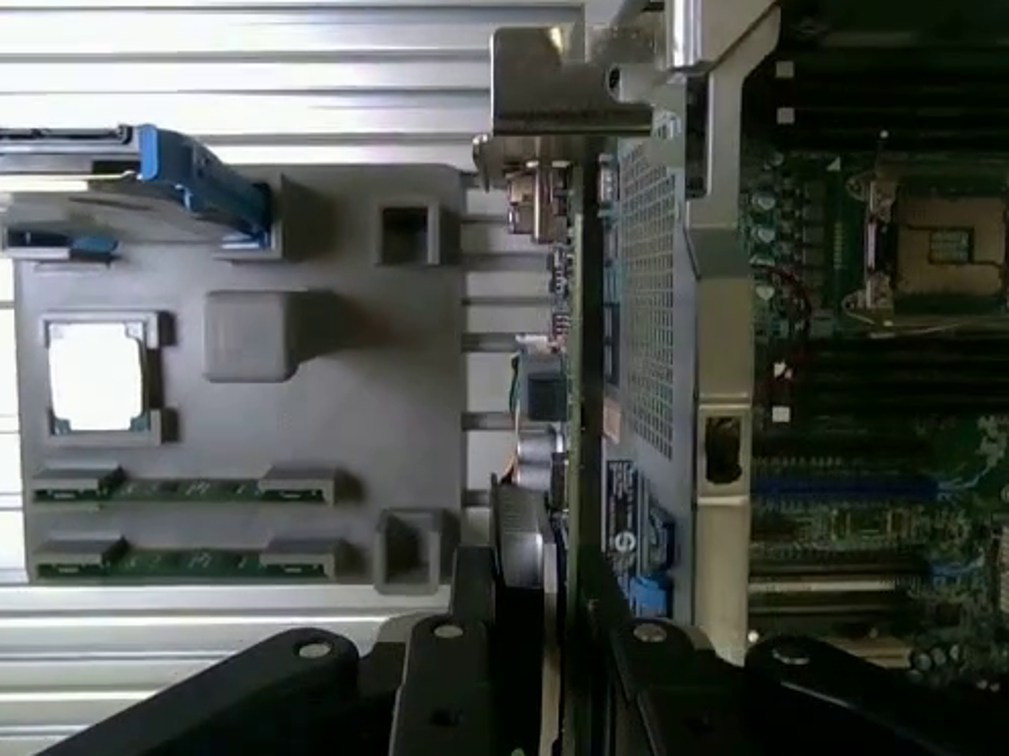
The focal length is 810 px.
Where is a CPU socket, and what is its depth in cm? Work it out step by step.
Location: (948, 227)
Edge pixels: (945, 323), (948, 166)
Apparent size = sqrt((948 - 945)^2 + (323 - 166)^2) = 157 px
Physical size: about 7.4 cm
Depth = focal length * physical size / apparent size = 810 * 7.4 / 157 = 38.2 cm
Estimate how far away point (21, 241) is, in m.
0.35
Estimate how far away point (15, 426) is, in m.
0.40
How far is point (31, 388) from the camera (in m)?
0.39
